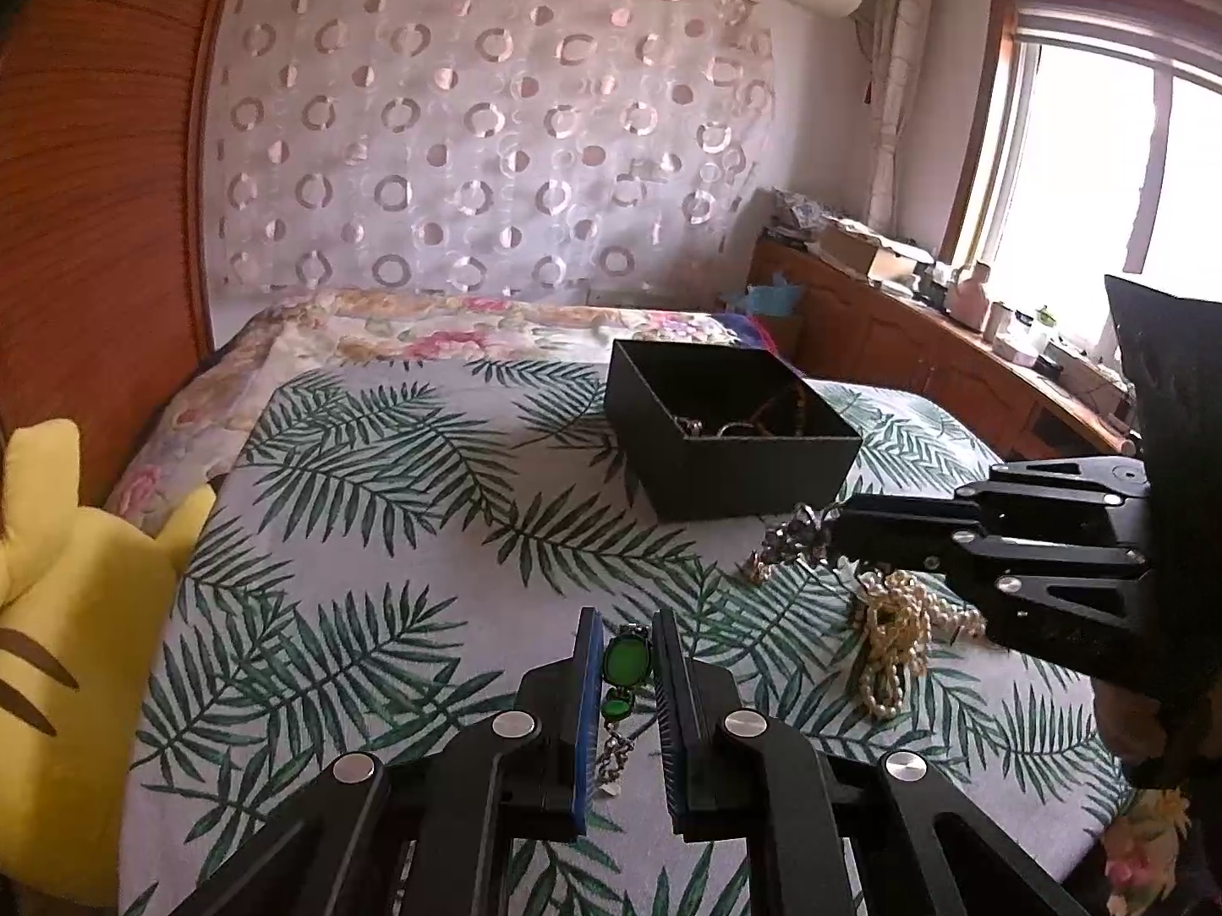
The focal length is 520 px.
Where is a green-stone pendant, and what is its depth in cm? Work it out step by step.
Location: (627, 665)
Endpoints: (626, 634), (626, 688)
Size in the image = 688 - 634 = 54 px
Physical size ≈ 1.2 cm
Distance from the camera = focal length × physical size / size in the image = 520 × 1.2 / 54 = 11.6 cm
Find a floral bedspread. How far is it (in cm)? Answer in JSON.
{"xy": [199, 436], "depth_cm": 58.9}
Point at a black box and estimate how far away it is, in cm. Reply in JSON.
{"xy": [693, 478], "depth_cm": 27.0}
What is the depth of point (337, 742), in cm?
15.4
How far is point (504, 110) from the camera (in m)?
1.523
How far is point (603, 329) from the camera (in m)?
1.327
